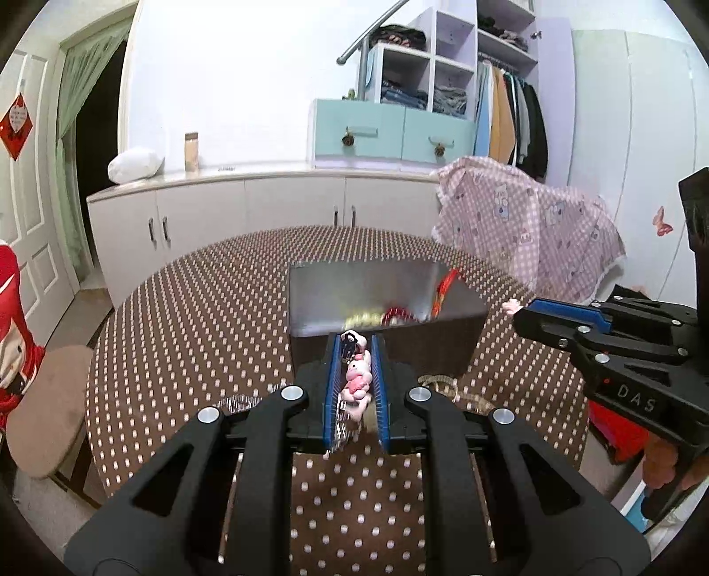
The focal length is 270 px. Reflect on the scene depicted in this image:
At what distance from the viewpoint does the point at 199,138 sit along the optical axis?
43.71 inches

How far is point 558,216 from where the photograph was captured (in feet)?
2.344

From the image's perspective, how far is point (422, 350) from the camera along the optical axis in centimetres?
17.7

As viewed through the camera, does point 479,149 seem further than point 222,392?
Yes

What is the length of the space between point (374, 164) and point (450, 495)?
1.139m

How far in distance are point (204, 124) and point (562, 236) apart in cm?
165.8

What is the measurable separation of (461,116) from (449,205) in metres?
0.485

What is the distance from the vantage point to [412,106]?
98.6 cm

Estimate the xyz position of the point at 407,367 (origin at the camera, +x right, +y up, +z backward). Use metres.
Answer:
(0.019, -0.034, -0.094)

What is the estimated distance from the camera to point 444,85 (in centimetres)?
110.7

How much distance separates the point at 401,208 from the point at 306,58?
92.9cm

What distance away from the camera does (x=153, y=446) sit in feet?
0.382

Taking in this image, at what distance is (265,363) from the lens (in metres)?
0.209

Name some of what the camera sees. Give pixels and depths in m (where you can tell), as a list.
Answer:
- round table (200,319): 0.247 m
- dark grey box (399,350): 0.171 m
- pink pig charm (356,384): 0.113 m
- stool (49,408)

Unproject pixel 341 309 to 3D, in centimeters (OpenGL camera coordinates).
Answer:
(-1.3, -3.3, -25.8)

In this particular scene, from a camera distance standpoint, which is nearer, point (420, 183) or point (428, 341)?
point (428, 341)

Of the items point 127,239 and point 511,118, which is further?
point 511,118

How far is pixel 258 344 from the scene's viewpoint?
22.8 cm
